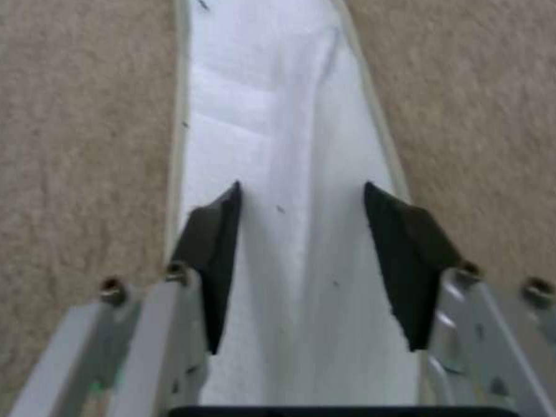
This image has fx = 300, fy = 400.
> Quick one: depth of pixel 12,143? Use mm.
141
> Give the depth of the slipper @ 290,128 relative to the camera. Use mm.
134
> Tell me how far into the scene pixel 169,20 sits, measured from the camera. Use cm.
15.2
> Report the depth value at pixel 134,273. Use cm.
12.7
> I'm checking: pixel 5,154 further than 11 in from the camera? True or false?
false
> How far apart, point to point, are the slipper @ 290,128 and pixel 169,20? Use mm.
79
